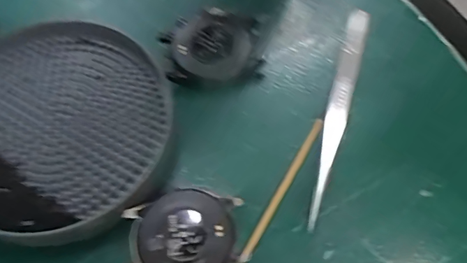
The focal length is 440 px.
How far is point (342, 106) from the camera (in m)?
0.21
